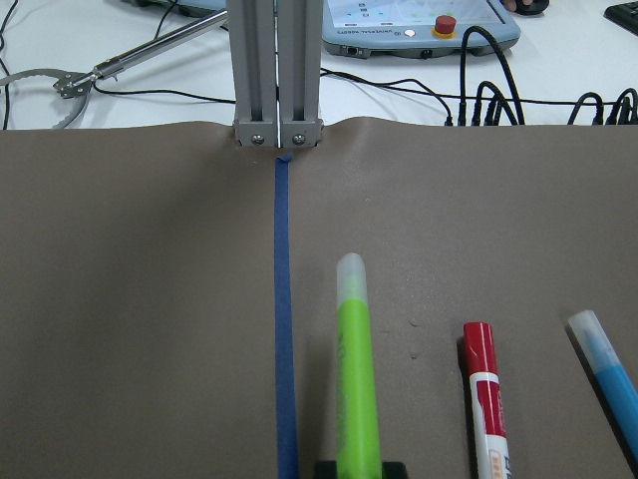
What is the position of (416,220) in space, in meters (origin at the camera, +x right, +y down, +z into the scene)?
(0.071, -0.013, 0.336)

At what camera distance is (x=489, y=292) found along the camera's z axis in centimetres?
29.8

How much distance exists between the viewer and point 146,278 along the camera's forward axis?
0.294 metres

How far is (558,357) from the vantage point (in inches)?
10.66

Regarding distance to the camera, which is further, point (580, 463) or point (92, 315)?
point (92, 315)

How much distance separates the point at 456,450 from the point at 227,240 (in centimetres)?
18.9

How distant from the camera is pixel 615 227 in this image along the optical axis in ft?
1.115

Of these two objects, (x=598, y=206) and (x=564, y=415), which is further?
(x=598, y=206)

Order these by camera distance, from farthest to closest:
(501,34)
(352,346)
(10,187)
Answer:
(501,34), (10,187), (352,346)

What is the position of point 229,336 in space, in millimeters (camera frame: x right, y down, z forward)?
(-53, 58, 270)

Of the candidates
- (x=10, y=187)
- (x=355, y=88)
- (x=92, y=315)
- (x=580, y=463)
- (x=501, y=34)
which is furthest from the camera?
(x=501, y=34)

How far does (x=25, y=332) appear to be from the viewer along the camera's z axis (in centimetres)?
26.6

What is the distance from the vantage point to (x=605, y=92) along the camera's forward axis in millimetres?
647

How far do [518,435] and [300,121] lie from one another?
258 millimetres

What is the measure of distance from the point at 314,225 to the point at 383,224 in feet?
0.163

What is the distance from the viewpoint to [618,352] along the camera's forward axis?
275mm

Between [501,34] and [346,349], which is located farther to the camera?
[501,34]

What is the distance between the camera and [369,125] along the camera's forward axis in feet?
1.291

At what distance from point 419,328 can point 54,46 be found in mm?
682

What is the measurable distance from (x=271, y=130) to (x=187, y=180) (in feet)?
0.247

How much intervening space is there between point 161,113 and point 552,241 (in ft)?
1.544

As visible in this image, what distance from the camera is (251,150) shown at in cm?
37.3

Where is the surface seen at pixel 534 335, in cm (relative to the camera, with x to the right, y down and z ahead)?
(13.1, 6.0, 28.0)
